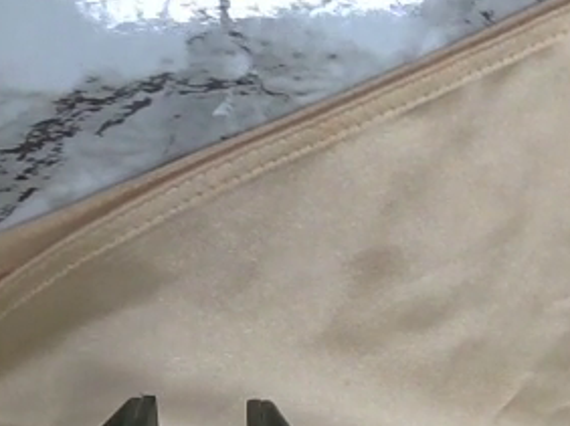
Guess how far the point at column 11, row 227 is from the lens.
Somewhere near 162 millimetres.

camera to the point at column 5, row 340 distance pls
I'd say 166 millimetres.

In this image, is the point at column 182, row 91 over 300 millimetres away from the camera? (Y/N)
N

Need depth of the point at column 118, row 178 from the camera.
Somewhere near 169 millimetres.

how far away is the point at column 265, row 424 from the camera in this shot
It's 123 millimetres away.

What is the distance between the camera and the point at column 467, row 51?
Roughly 196 millimetres.

